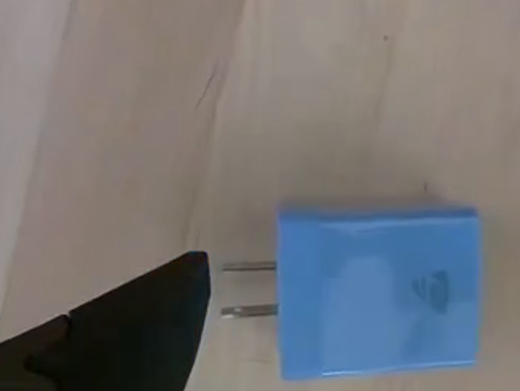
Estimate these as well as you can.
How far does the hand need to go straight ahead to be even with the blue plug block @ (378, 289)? 2.4 centimetres
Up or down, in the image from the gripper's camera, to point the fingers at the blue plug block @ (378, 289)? down
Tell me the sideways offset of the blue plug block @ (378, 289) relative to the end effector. 0.4 centimetres right
